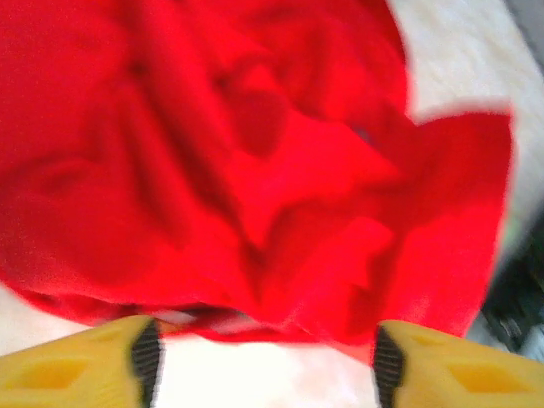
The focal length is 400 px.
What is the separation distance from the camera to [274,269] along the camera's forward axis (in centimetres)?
18.9

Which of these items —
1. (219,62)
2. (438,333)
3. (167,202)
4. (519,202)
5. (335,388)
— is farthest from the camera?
(519,202)

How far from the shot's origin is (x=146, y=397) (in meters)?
0.09

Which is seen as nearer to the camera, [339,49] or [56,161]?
[56,161]

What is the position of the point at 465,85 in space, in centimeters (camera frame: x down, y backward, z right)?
(-13.1, -43.4, 21.4)

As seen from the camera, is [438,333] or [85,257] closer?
[438,333]

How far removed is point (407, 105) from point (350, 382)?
236 mm

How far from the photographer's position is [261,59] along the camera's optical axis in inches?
9.61

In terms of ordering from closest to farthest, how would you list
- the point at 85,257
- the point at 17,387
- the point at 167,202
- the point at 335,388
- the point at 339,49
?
1. the point at 17,387
2. the point at 85,257
3. the point at 167,202
4. the point at 339,49
5. the point at 335,388

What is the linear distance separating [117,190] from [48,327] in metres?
0.10

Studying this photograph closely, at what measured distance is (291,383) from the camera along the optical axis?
10.82 inches

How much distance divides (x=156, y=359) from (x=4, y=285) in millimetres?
145

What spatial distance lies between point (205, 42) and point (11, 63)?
0.332 feet

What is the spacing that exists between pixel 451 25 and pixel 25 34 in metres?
0.43

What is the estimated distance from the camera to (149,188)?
18.1 cm

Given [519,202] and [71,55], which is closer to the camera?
[71,55]

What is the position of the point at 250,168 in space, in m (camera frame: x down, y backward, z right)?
(-0.016, -0.177, -0.010)

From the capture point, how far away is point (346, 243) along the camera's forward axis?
19.3 cm

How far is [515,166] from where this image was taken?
456 millimetres

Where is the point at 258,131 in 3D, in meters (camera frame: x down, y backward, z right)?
(-0.035, -0.188, -0.006)

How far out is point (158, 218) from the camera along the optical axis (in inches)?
7.08

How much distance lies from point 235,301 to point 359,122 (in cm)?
15.4

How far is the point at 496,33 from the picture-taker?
0.49 m
